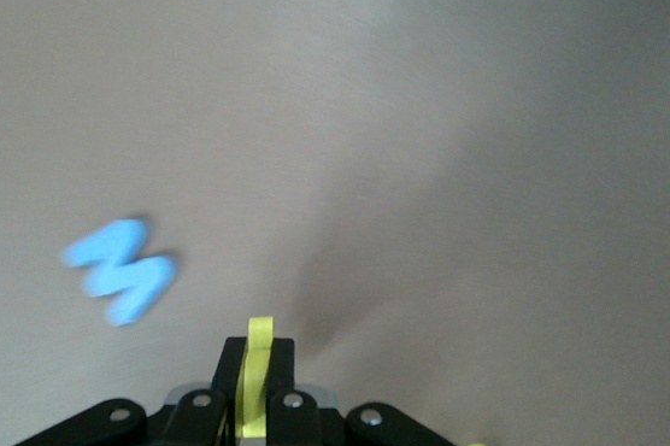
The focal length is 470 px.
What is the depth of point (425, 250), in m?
0.184
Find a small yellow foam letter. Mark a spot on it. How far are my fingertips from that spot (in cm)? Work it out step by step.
Where the fingertips would meet: pixel (258, 379), depth ≈ 16.4 cm
Small yellow foam letter: pixel (257, 358), depth ≈ 14.8 cm
Forward = object depth - fingertip depth = 14.8 - 16.4 = -1.6 cm
Right of the fingertips ≈ 0.1 cm
Down from the fingertips ≈ -1.3 cm
Straight-line distance = √(forward² + right² + down²) = √((-1.6)² + 0.1² + (-1.3)²) = 2.1 cm
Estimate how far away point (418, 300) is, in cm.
18.5
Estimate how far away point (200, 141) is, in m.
0.191
